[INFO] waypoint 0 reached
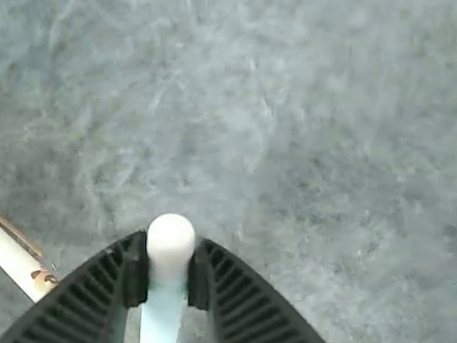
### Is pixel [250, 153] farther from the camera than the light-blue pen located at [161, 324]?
yes

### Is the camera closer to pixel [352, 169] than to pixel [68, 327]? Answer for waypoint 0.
no

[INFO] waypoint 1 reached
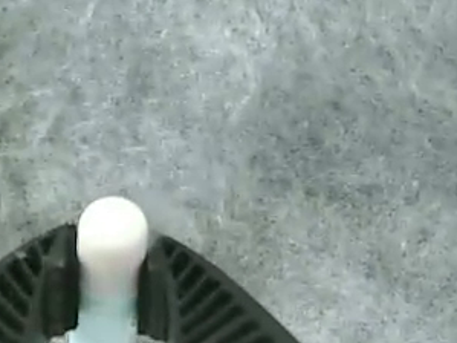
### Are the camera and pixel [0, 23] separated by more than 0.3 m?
no

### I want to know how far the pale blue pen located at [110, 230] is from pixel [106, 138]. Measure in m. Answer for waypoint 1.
0.076 m

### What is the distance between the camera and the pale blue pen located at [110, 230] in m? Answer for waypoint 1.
0.124 m

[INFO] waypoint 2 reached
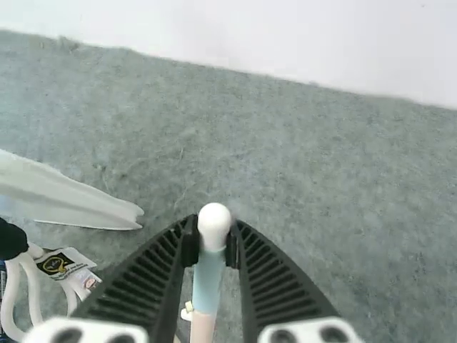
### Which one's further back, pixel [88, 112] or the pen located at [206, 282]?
pixel [88, 112]

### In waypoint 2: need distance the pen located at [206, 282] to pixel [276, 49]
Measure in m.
0.403 m

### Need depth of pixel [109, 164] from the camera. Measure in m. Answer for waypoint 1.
0.197 m

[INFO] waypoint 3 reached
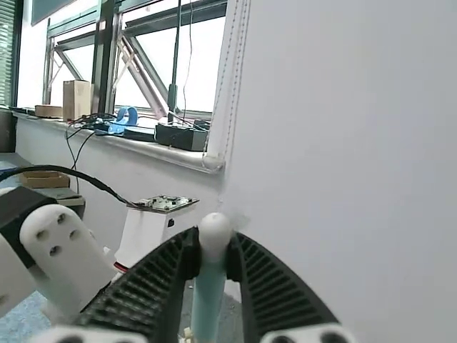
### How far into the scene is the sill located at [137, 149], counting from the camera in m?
0.833 m

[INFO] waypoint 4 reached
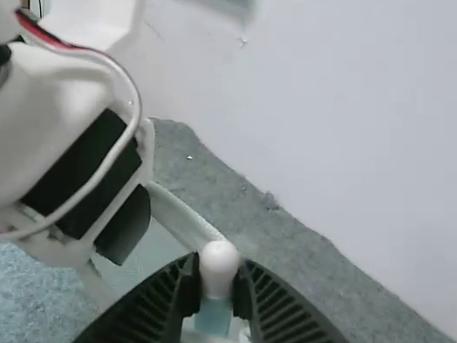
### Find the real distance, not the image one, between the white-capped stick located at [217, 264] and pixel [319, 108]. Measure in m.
0.384 m

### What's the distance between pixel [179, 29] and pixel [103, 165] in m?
0.566 m

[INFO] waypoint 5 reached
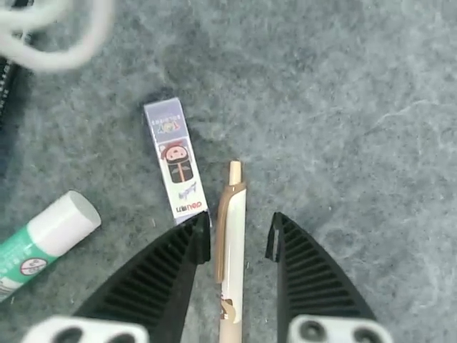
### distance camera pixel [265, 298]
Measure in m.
0.167 m

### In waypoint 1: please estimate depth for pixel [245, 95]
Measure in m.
0.200 m

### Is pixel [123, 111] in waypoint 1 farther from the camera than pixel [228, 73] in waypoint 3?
no

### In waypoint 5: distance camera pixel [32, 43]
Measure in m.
0.144 m

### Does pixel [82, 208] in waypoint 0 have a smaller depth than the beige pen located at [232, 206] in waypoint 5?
no

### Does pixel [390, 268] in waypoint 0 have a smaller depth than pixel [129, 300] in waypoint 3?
no

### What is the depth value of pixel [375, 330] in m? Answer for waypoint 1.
0.204 m

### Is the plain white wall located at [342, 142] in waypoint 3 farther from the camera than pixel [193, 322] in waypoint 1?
yes

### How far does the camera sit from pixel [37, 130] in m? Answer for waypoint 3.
1.477 m

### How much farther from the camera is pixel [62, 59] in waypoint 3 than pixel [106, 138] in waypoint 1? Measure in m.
1.422 m

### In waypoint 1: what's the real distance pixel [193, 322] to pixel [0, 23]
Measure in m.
0.123 m

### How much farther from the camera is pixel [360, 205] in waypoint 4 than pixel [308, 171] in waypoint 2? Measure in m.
0.070 m

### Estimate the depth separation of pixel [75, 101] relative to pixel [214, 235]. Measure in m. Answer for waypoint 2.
0.327 m

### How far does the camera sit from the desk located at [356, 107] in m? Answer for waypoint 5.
0.168 m

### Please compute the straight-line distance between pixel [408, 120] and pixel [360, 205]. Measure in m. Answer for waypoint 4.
0.108 m

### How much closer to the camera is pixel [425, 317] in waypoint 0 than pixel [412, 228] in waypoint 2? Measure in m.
0.127 m

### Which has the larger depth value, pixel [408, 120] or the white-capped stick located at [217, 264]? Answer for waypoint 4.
pixel [408, 120]

